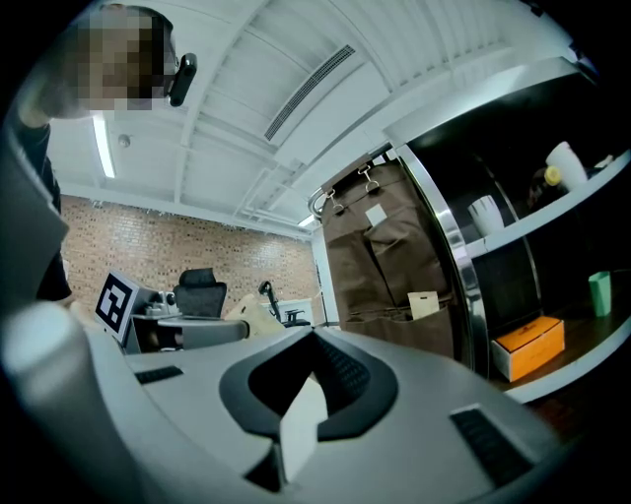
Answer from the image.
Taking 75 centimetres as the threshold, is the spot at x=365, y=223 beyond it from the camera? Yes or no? no
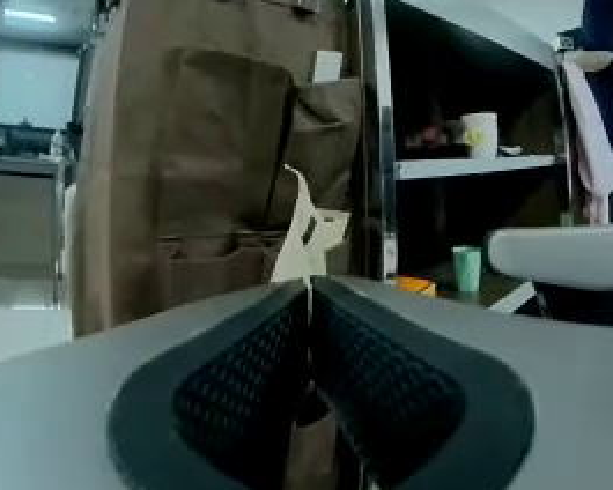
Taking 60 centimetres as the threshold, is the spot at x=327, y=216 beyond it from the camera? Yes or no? no
